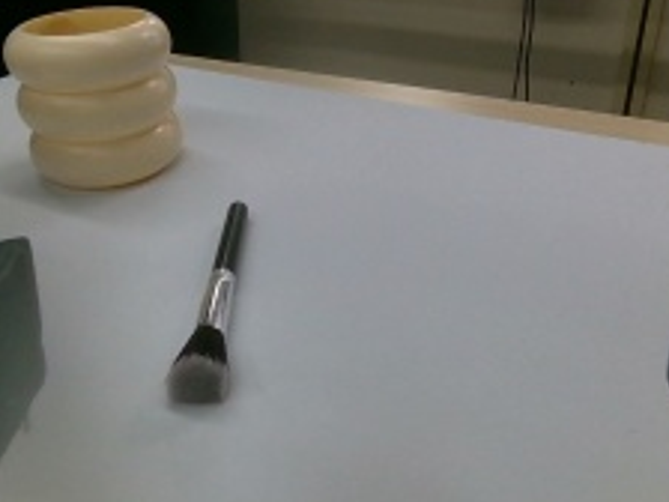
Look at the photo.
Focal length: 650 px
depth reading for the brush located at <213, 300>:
29 centimeters.
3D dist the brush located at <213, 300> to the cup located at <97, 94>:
17 centimeters.
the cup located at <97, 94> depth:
37 centimeters.
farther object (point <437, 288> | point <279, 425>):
Point <437, 288>.
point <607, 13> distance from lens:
141 centimeters.
